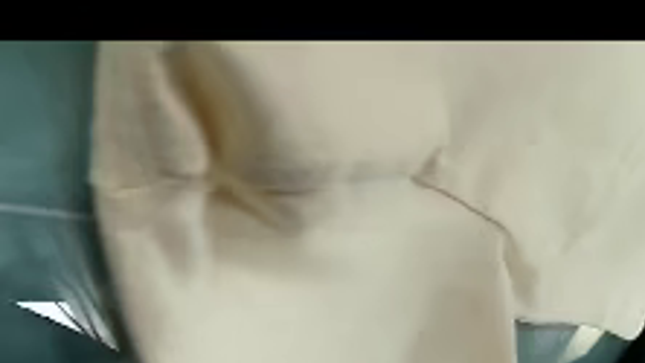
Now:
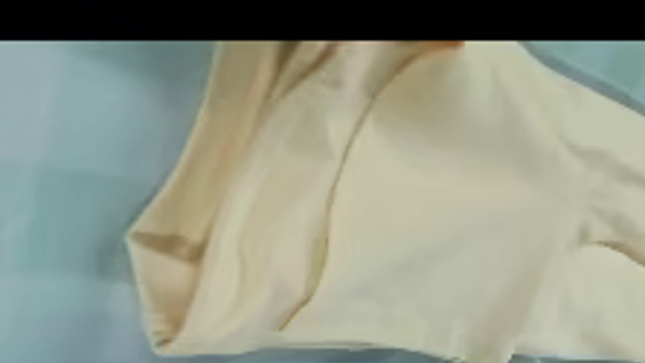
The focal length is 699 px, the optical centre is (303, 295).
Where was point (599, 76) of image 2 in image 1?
out of view
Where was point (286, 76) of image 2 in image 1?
out of view
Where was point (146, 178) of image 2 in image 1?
out of view
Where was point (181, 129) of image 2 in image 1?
out of view
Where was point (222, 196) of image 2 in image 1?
out of view
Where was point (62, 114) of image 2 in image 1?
out of view
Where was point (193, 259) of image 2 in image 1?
out of view
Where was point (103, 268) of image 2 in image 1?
out of view
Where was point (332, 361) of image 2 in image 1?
out of view
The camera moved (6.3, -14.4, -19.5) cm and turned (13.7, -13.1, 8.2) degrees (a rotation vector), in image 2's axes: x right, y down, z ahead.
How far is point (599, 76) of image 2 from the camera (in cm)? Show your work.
Same point in image 1: out of view, so can't triangulate
Depth by eye ≈ 41.0 cm
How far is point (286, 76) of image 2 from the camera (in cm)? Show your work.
Same point in image 1: out of view, so can't triangulate
Depth by eye ≈ 28.5 cm
